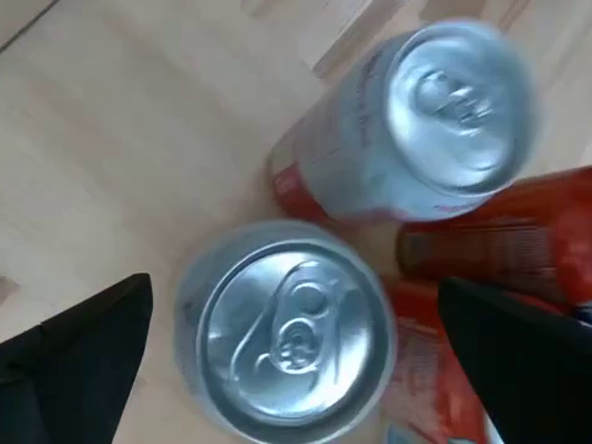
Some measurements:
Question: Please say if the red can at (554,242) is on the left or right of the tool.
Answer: Right

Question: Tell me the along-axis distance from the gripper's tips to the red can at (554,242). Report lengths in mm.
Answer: Around 37 millimetres

